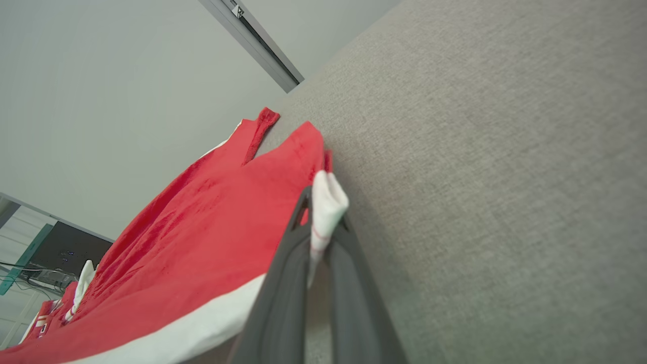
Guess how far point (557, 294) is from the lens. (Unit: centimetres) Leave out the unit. 7.9
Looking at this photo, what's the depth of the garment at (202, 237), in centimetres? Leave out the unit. 21.5
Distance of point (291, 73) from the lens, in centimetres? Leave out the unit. 63.3
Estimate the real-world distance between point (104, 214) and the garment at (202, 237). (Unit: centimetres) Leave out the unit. 96.8
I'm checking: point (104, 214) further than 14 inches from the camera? yes
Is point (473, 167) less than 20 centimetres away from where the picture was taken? yes
